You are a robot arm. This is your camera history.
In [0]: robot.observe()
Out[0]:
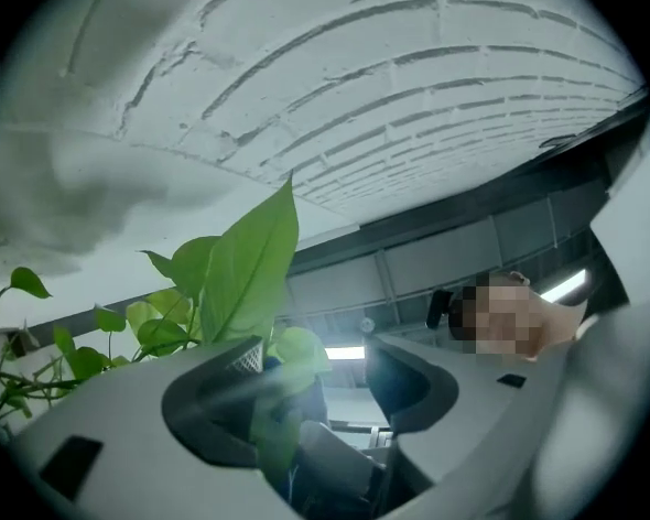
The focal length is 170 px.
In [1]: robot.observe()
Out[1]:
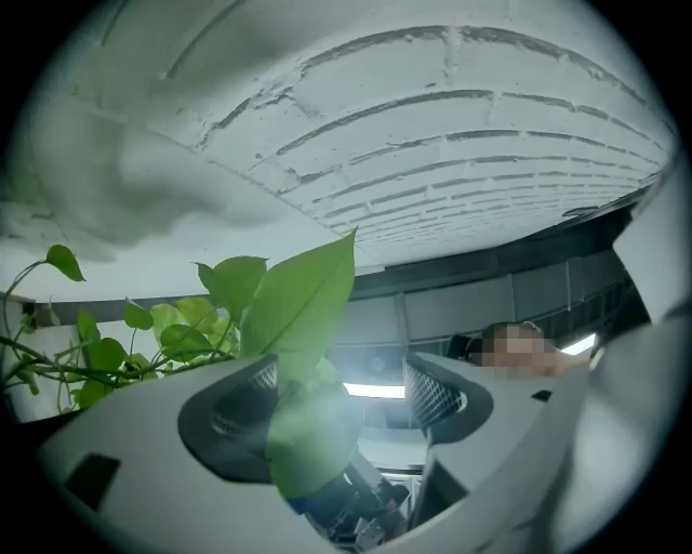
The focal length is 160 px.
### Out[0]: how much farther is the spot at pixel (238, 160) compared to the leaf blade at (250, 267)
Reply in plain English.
That's about 7.2 centimeters.

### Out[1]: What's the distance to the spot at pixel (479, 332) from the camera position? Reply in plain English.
The camera is 157.4 centimeters from the spot at pixel (479, 332).

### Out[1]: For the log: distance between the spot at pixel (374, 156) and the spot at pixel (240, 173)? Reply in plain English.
Around 18.0 centimeters, point to point.

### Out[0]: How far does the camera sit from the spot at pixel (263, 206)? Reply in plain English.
Estimated at 14.0 centimeters.

